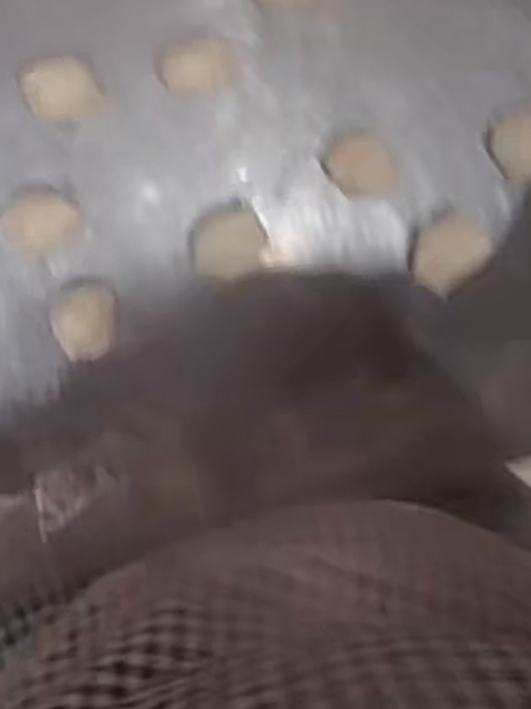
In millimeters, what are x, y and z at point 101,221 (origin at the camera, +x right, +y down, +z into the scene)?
(-76, -62, 513)

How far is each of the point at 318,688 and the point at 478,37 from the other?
1.105 feet

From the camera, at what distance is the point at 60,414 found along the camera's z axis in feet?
1.729

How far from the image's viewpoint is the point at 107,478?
1.764ft

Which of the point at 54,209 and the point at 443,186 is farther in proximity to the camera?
the point at 443,186

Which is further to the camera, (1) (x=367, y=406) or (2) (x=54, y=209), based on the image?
(1) (x=367, y=406)

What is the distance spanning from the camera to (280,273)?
53.1 cm

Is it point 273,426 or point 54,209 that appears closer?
point 54,209

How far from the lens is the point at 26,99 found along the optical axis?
48.5 cm

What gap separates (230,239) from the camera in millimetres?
524

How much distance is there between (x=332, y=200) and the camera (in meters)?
0.530

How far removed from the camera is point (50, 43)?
1.603ft

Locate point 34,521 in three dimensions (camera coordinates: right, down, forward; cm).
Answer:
(-11.0, 7.9, 53.4)

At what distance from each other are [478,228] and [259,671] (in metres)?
0.289

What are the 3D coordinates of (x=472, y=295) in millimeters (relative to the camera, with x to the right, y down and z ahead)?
(100, -29, 557)

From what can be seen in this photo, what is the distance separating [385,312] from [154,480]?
0.137 metres

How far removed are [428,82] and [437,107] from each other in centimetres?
1.3

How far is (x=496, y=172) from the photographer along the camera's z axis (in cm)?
54.8

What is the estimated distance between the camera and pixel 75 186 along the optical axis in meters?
0.505

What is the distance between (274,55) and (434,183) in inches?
3.94

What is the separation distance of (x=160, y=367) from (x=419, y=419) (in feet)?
0.420
